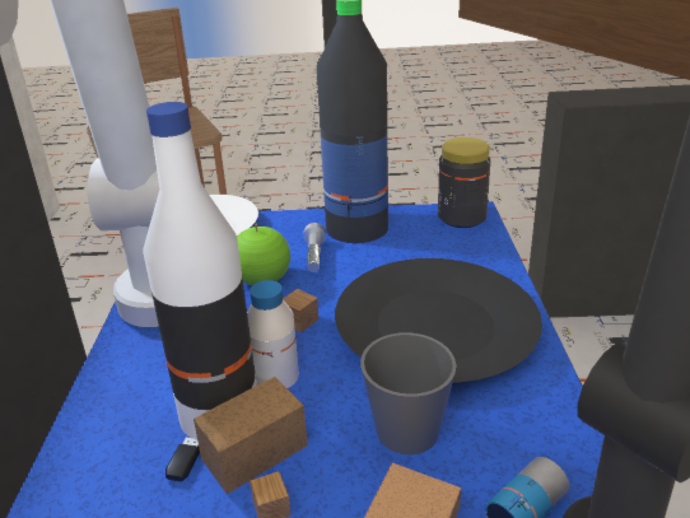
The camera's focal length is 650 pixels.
how far away is point [111, 253] from the camera in this shot
[millimetres]
Answer:
2503 mm
i need the depth for the bottle at [273, 334]
[millimetres]
Answer:
606 mm
Distance of the plate at [444, 312] relative to the bolt at [315, 242]? [millimetres]
Answer:
199 mm
From the viewpoint of this shot, is the plate at [444, 312] under 400 mm away?
Answer:
no
Find the distance between point [619, 354] and the camera. [millimetres]
Answer:
403 mm
Report the depth value at the bolt at [315, 242]. [millimetres]
Answer:
838 mm
Tell which is farther away: point [378, 196] or point [91, 303].
Answer:
point [91, 303]
